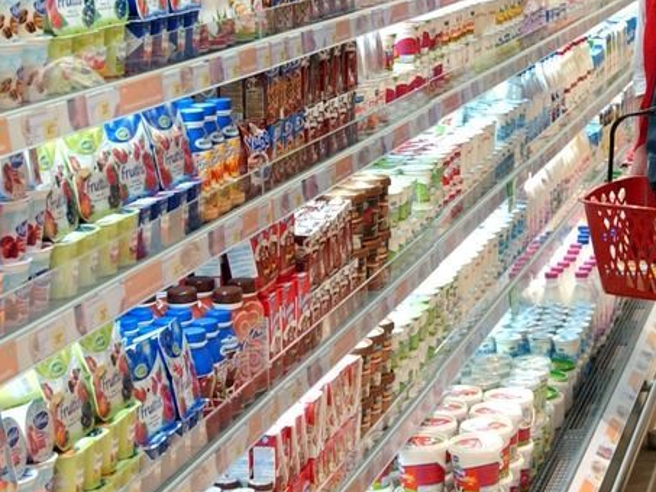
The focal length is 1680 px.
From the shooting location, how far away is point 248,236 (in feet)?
8.66

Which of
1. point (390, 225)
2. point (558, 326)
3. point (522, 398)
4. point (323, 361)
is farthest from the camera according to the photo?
point (558, 326)

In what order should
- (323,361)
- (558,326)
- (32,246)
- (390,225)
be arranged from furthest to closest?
(558,326), (390,225), (323,361), (32,246)

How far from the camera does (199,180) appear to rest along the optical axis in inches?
101

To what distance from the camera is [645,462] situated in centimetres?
544

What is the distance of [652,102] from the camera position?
4805mm

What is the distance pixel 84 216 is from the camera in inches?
91.1

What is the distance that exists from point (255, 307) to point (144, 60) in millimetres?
553

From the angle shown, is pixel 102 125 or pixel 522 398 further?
pixel 522 398

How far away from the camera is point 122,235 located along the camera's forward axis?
231 centimetres

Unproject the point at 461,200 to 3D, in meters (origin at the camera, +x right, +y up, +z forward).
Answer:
(0.33, 0.11, 4.13)

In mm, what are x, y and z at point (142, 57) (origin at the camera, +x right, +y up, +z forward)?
(-255, 261, 2358)

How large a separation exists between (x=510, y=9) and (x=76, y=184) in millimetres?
2669

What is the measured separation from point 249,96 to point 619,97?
430cm

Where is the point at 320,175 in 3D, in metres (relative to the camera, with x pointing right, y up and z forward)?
(-0.01, 0.12, 2.97)

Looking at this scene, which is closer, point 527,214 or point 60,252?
point 60,252

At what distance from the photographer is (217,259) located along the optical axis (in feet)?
9.43

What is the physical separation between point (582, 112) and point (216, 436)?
3.51 m

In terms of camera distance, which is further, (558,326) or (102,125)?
(558,326)

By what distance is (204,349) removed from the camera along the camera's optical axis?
261cm

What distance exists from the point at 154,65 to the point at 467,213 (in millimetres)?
1799

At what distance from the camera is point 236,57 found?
2562 mm

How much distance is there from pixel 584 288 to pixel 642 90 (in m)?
1.00
